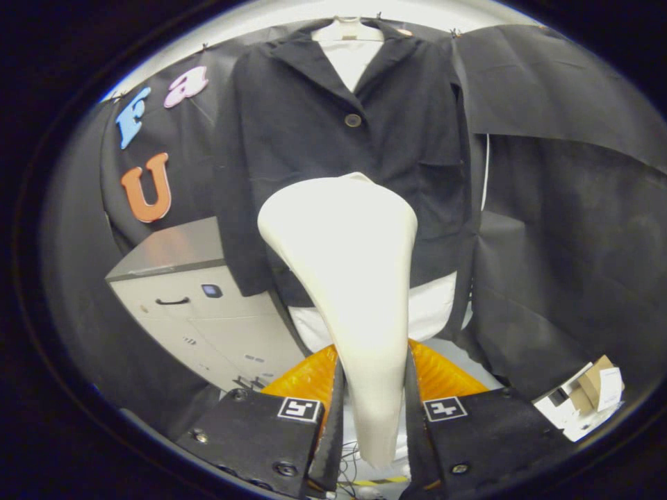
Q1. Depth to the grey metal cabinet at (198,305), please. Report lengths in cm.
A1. 40.9

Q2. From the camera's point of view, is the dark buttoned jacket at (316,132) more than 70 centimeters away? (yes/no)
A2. No.

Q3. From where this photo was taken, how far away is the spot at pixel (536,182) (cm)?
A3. 47.8

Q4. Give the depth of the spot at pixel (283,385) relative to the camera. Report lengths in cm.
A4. 8.5

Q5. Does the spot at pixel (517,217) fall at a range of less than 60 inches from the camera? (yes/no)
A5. Yes.

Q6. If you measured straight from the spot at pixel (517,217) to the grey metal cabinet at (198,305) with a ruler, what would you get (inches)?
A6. 40.5

